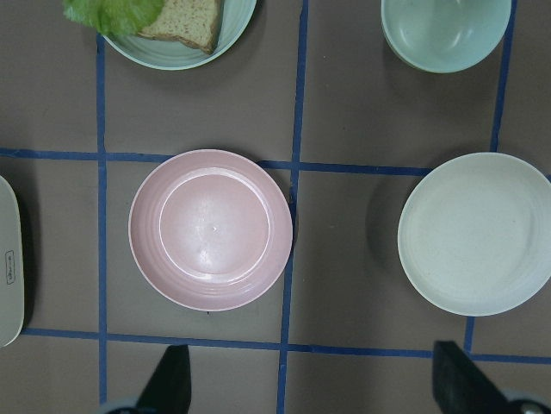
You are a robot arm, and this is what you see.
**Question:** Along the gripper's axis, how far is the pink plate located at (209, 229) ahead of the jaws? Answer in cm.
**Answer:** Moving straight along its axis, the tool tip reaches the level of the pink plate located at (209, 229) after 35.2 cm.

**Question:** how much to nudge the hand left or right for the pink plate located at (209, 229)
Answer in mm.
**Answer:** In the left-right direction, the pink plate located at (209, 229) is displaced from the claw by 102 mm to the left.

